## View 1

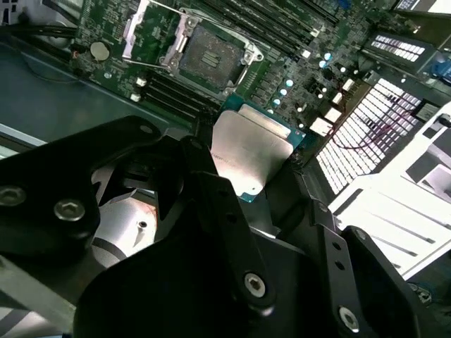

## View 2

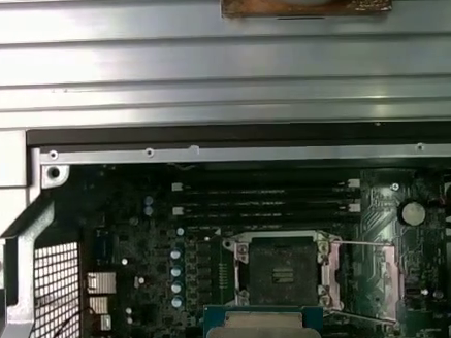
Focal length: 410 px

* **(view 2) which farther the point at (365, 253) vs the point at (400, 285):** point at (365, 253)
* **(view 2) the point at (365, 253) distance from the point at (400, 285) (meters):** 0.06
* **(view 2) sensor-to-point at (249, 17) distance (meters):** 0.40
